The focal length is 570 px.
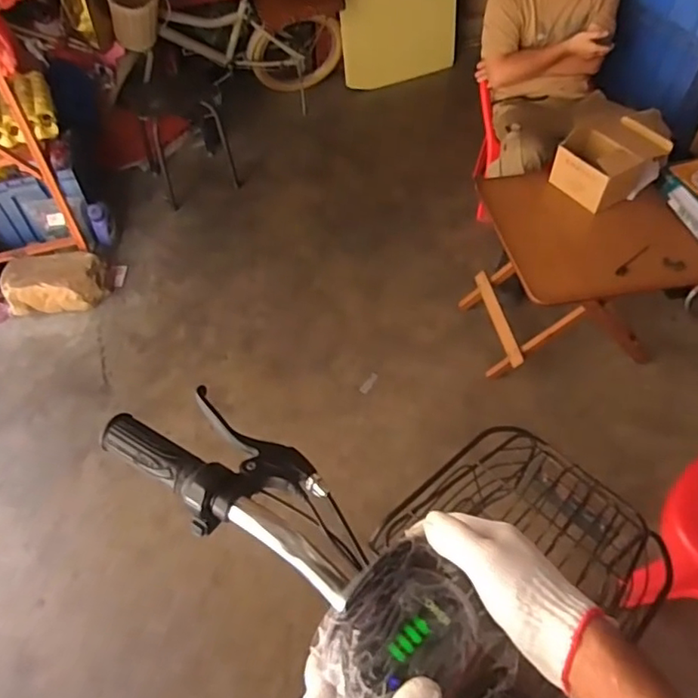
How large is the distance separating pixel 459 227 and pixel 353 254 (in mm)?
465

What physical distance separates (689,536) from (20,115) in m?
2.015

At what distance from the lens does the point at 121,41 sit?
2205 mm

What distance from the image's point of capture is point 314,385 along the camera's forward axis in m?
1.738

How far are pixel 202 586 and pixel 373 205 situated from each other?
1.616 meters

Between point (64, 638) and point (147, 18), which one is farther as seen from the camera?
point (147, 18)

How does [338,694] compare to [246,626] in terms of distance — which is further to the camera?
[246,626]

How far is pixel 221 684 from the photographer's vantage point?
1334mm

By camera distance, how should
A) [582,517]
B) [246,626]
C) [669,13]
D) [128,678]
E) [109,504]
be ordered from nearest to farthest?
[582,517]
[128,678]
[246,626]
[109,504]
[669,13]

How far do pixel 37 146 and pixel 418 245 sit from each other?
4.458 ft

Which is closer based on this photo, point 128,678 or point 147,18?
point 128,678

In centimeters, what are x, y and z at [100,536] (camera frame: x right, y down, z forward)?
(-64.6, 48.0, 149.3)

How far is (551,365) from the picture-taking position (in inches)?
67.95

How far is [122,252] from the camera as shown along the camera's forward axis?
223.5cm

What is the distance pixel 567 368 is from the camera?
1.749m

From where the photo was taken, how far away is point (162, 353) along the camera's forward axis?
1832mm

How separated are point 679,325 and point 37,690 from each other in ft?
6.801

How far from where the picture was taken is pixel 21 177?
189.9 centimetres

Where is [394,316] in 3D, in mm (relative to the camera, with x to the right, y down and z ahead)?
(154, -116, 1937)

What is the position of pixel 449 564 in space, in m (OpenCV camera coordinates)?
(0.070, 0.149, 0.410)

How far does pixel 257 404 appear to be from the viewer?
1.673m

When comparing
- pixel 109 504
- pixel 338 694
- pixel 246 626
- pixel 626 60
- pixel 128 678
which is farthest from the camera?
pixel 626 60

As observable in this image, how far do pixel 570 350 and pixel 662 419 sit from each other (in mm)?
340
